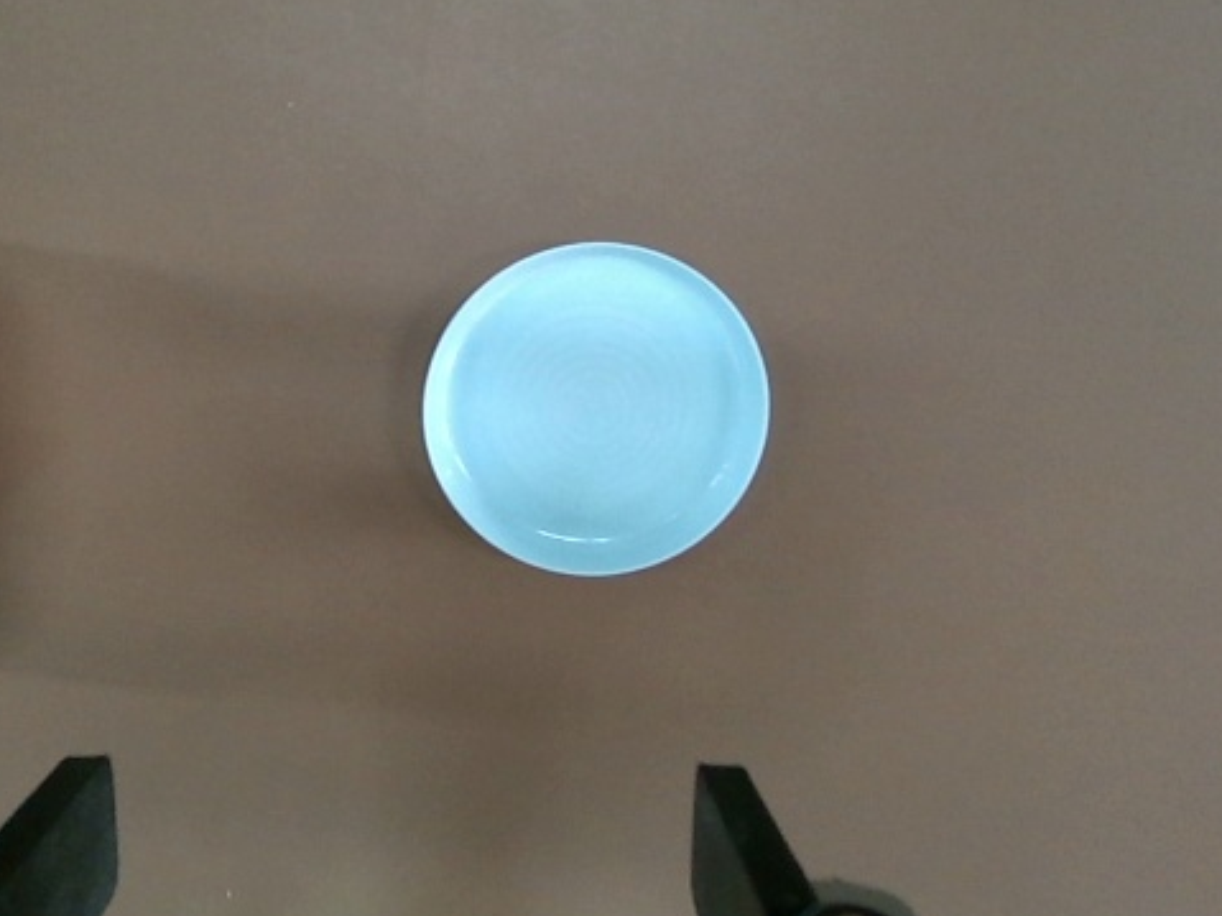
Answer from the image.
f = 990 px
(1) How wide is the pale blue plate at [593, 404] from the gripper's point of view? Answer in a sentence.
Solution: The pale blue plate at [593, 404] is approximately 18.2 centimeters in width.
